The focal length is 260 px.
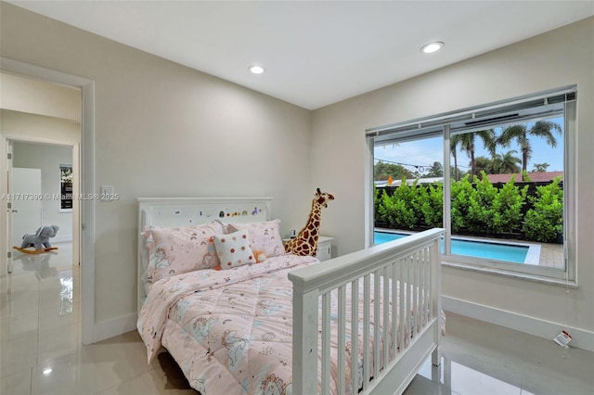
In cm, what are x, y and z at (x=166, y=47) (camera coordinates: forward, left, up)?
(234, 117, 135)

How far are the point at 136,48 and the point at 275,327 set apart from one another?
2644mm

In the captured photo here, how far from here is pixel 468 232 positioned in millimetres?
2783

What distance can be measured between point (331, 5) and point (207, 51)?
121cm

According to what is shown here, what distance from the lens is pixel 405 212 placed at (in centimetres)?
330

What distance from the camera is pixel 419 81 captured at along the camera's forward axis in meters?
2.84

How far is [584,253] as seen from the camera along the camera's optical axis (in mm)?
2023

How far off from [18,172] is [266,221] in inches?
214

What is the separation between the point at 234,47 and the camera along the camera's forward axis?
2324mm

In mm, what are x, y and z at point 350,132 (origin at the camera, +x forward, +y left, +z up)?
(3514, -719, 882)

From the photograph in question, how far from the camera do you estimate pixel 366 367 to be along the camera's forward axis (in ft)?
3.77

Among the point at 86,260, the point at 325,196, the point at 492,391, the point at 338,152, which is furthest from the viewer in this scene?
the point at 338,152

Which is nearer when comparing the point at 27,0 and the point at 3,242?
the point at 27,0

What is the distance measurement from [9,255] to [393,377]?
18.1 ft

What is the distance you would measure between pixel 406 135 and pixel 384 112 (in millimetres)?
397

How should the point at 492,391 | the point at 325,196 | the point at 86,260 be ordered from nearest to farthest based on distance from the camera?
the point at 492,391 < the point at 86,260 < the point at 325,196

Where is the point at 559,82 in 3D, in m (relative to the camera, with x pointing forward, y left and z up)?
(2.09, -2.10, 0.93)

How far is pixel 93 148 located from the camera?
7.07 ft

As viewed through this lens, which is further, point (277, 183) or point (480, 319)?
point (277, 183)

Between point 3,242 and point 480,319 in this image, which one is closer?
point 480,319

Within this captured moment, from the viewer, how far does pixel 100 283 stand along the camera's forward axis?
2.20m

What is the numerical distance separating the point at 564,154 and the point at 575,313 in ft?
4.21

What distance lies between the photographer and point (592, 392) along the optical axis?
1.57 metres
